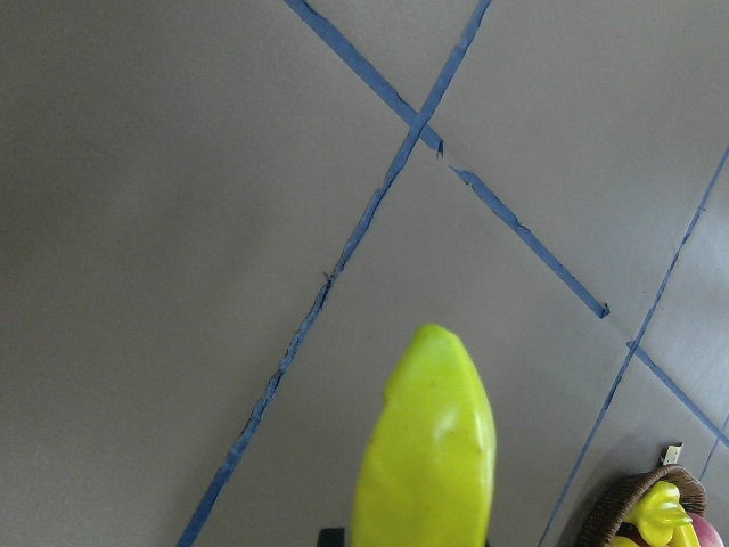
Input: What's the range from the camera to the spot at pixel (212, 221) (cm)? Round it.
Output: 27 cm
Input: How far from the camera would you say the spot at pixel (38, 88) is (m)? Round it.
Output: 0.21 m
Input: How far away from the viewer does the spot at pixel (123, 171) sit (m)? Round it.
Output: 0.24 m
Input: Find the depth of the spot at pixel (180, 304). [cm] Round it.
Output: 27 cm
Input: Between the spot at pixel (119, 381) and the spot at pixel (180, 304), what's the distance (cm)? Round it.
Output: 5 cm
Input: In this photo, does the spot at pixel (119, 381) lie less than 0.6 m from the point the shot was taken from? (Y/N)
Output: Y
